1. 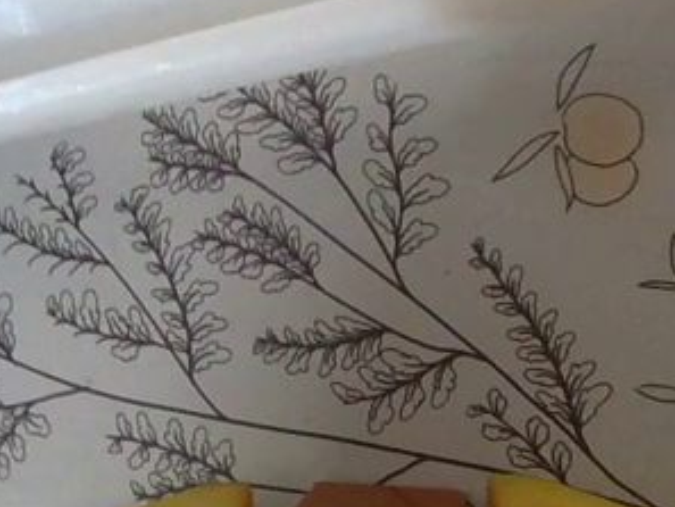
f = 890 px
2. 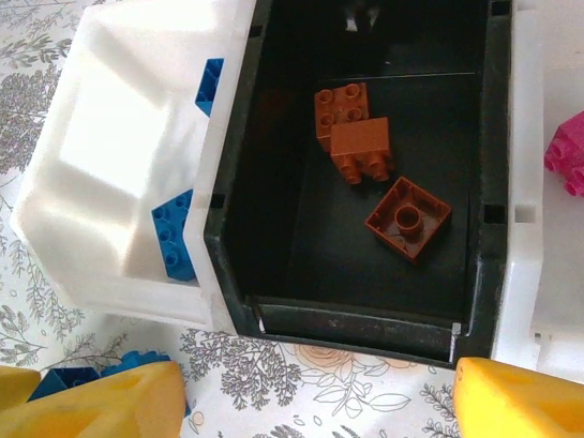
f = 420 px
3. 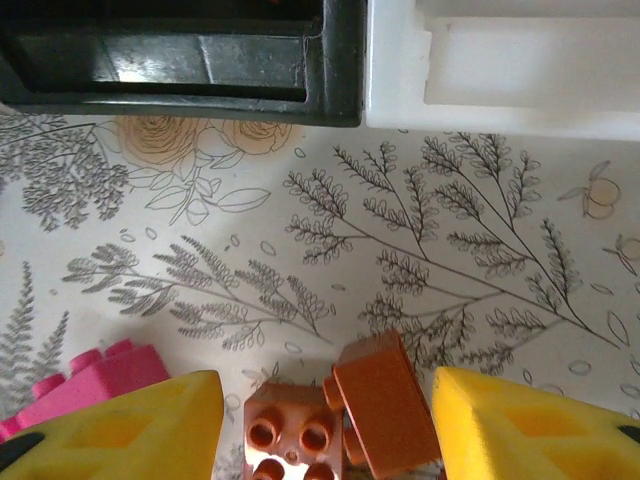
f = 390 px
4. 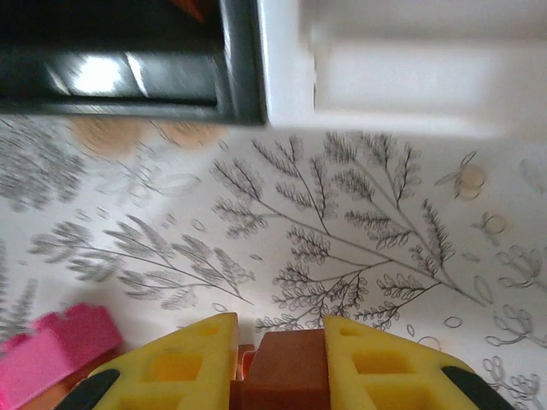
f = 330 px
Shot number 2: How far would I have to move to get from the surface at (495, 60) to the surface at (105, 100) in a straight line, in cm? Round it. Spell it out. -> Twenty-three centimetres
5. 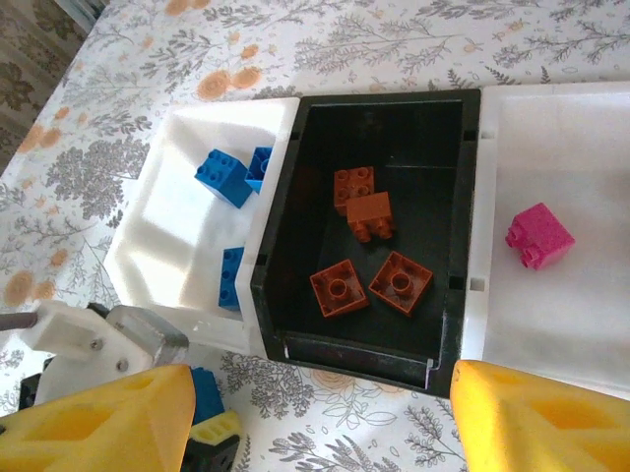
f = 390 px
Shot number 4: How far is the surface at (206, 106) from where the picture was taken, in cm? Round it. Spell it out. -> Eleven centimetres
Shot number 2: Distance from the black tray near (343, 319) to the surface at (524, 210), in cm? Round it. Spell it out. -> Nine centimetres
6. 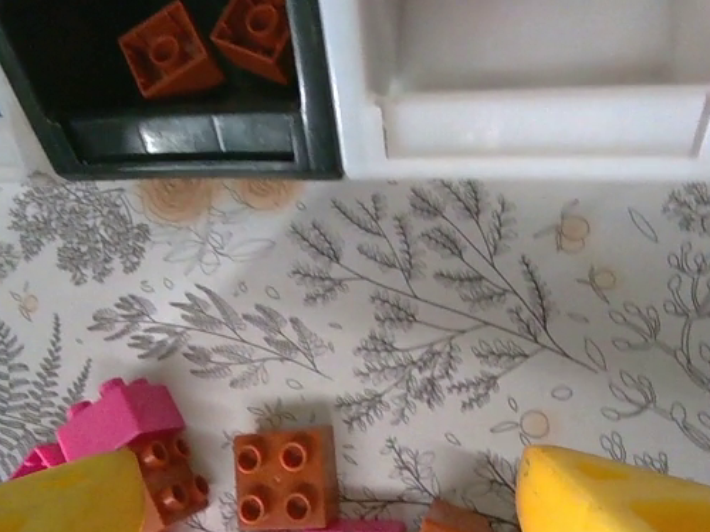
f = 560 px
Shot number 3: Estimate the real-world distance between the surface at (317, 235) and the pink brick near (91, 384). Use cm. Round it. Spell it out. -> Nine centimetres
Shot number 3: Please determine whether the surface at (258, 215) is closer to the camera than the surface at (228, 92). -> No
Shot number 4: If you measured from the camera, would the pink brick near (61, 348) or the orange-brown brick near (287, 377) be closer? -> The orange-brown brick
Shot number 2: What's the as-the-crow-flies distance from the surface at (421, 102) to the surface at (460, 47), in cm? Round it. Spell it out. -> Four centimetres
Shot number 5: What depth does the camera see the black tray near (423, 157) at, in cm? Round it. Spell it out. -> Thirty centimetres
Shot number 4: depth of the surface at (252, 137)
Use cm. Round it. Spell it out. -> Fifteen centimetres
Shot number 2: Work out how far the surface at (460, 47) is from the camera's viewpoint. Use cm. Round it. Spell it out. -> Twenty-two centimetres
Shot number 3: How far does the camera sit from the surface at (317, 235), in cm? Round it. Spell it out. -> Fourteen centimetres
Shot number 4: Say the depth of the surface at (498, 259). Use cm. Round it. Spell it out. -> Thirteen centimetres
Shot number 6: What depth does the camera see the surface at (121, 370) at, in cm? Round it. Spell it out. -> Twenty-three centimetres
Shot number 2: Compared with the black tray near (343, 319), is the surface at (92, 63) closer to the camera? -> No
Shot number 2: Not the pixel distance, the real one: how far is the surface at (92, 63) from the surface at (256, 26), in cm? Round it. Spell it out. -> Twelve centimetres
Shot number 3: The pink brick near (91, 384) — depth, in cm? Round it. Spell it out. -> Twelve centimetres
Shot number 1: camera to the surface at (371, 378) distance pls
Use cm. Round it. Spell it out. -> Eleven centimetres
